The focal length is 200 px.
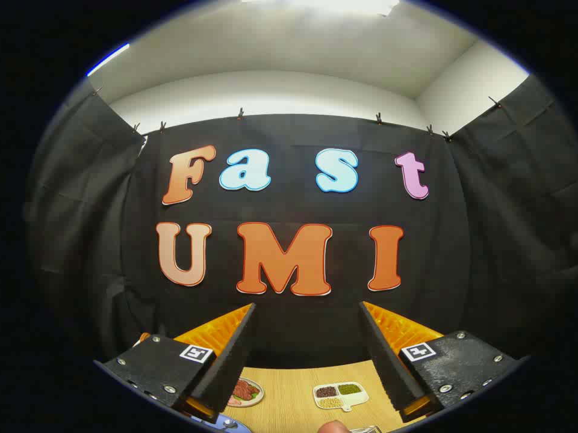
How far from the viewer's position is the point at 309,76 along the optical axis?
1.564 metres

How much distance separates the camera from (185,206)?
2.610 feet

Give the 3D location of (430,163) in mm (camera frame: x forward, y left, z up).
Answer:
(776, -703, 323)

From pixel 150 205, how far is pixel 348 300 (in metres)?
1.031

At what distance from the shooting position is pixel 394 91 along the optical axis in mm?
1669

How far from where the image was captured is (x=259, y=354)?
1.999ft

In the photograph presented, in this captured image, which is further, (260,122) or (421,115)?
(421,115)

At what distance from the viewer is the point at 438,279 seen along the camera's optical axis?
24.98 inches

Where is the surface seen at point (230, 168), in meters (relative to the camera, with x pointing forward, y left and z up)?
(0.813, 0.259, 0.239)

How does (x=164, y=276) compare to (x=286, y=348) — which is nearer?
(x=286, y=348)

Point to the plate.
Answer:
[233, 426]

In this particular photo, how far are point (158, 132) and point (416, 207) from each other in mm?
1526

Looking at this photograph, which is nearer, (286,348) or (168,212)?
(286,348)

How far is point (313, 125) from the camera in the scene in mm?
852

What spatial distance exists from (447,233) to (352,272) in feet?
1.654

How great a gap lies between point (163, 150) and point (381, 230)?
1.200 metres

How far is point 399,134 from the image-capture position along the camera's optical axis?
82.9 cm

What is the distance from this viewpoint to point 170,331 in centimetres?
67.4
